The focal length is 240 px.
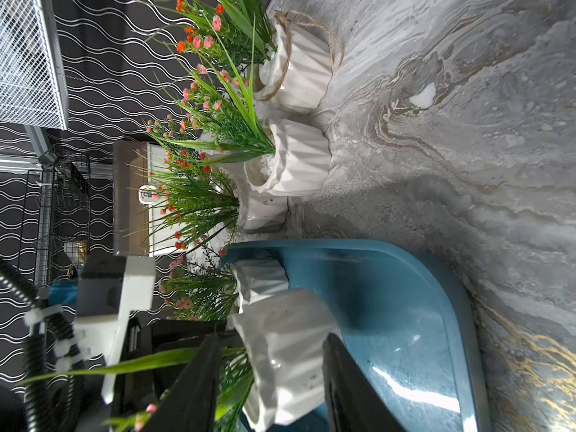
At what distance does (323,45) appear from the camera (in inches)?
11.73

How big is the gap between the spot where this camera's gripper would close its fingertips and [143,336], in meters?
0.16

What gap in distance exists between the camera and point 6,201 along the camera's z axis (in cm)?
63.3

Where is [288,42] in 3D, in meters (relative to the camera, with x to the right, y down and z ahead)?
(0.000, -0.179, 0.264)

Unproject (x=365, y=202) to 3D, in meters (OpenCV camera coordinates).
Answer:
(0.084, -0.014, 0.269)

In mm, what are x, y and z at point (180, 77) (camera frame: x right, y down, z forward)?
(-255, -304, 550)

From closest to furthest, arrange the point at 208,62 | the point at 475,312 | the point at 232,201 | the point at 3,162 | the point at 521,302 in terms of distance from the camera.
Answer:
the point at 521,302 < the point at 475,312 < the point at 208,62 < the point at 232,201 < the point at 3,162

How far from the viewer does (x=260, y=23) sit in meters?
0.26

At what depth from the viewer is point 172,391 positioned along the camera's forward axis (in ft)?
0.21

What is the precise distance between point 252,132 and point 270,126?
0.077 feet

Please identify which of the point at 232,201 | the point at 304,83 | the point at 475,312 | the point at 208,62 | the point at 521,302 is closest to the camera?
the point at 521,302

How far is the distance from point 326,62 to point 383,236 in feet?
0.67

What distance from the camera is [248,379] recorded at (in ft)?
0.67

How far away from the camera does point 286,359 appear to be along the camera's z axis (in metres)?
0.19

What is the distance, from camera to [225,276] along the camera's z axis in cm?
35.7

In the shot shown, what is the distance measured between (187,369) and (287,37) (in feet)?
0.98

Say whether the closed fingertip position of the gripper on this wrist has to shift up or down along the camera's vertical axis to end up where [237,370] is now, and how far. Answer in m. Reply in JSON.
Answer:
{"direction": "down", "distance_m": 0.076}

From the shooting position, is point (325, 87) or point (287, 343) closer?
point (287, 343)

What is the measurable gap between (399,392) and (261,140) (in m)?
0.28

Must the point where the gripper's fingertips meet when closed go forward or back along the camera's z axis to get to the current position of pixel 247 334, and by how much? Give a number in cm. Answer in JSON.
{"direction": "forward", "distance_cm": 10.3}

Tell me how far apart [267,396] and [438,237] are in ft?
0.60

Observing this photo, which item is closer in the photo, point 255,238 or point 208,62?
point 208,62

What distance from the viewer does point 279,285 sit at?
366mm

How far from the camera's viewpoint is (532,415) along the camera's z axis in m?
0.17

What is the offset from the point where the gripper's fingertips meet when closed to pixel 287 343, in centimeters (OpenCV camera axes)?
(0.5, 4.8, 10.4)

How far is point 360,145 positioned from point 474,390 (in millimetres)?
211

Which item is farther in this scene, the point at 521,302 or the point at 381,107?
the point at 381,107
